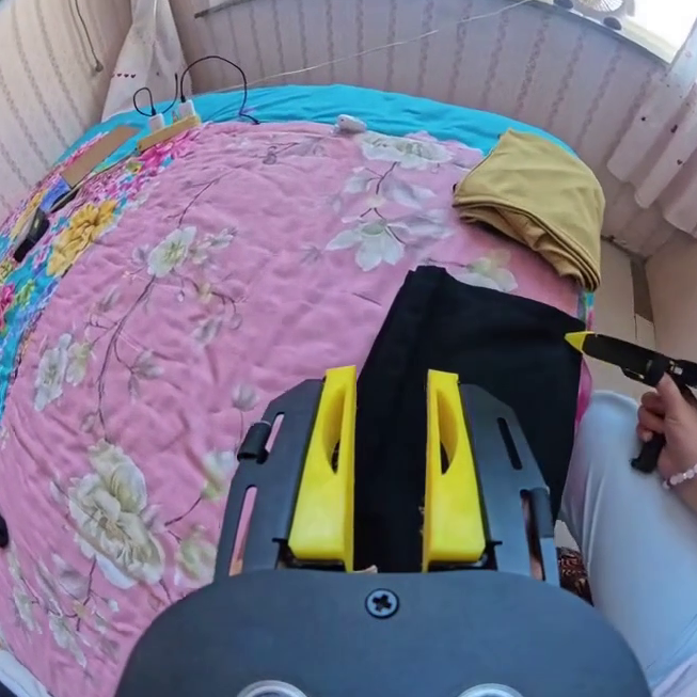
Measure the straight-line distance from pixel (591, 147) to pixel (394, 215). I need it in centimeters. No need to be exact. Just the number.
129
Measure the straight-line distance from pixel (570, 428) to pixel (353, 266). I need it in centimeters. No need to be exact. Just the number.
35
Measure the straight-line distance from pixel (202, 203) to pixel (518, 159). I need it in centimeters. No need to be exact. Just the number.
59
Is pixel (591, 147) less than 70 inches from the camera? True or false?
True.
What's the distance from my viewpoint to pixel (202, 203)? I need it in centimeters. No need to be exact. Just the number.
52
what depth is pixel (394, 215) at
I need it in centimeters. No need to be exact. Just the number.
45
